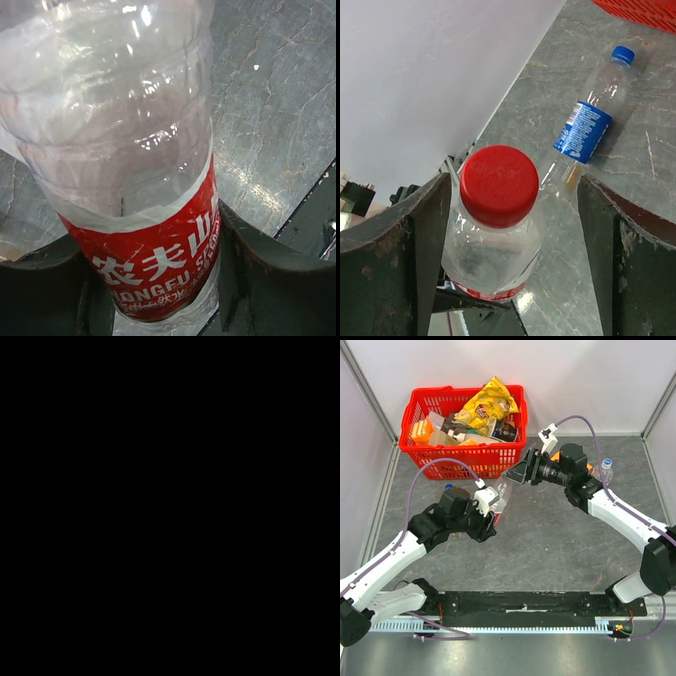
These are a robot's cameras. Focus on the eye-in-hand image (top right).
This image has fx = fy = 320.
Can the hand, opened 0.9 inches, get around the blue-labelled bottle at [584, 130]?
no
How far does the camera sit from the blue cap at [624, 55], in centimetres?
I'd estimate 43.9 centimetres.
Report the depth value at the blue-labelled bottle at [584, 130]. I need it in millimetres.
The blue-labelled bottle at [584, 130] sits about 434 millimetres away.
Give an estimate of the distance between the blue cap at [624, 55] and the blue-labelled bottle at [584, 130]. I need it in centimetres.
~11.8 centimetres
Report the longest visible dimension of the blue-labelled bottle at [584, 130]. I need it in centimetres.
Somewhere around 24.4 centimetres.
